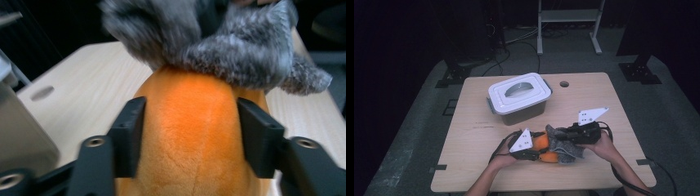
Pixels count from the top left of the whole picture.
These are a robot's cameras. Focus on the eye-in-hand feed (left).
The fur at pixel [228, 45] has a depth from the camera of 96 millimetres.
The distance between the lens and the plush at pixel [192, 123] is 74 millimetres.
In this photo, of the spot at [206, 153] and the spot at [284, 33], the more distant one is the spot at [284, 33].
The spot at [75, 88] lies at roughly 375 millimetres from the camera.
